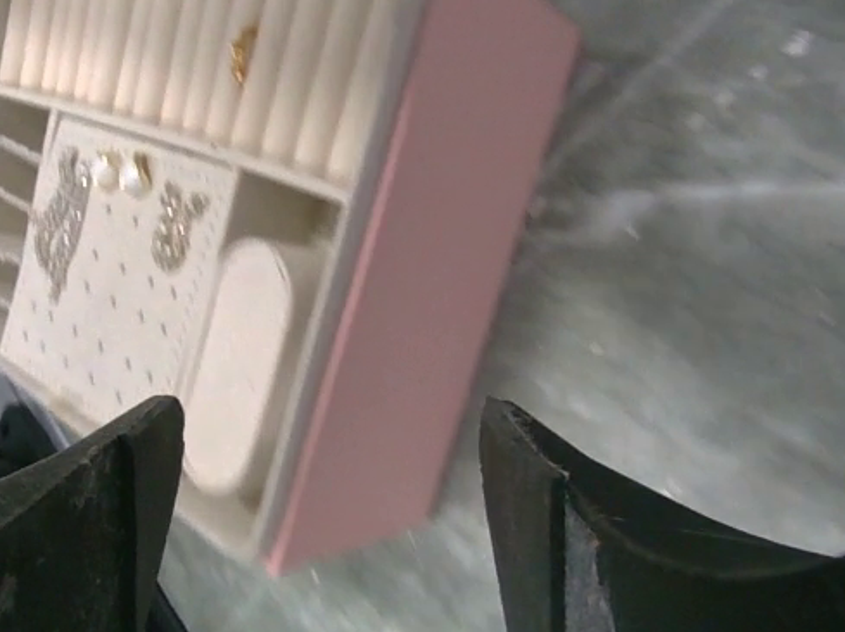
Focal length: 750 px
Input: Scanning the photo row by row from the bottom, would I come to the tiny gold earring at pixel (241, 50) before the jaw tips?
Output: No.
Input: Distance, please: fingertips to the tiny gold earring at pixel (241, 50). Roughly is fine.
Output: 13 centimetres.
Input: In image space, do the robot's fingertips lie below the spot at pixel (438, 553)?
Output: No.
